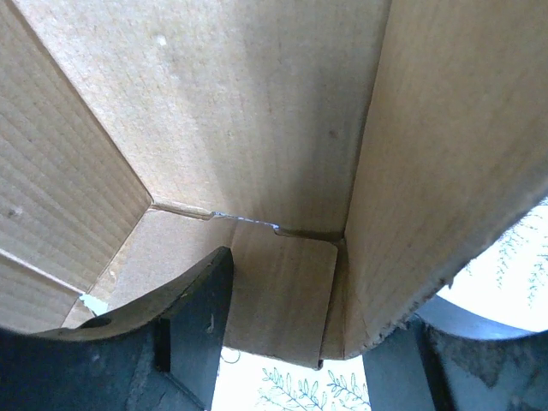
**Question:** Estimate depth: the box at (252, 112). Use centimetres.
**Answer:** 10.2 centimetres

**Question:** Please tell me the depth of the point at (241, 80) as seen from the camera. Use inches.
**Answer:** 3.7 inches

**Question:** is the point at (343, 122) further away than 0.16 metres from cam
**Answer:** nope

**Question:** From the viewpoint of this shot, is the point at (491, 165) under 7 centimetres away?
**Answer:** yep

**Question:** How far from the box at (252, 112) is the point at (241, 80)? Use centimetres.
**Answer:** 1.1 centimetres

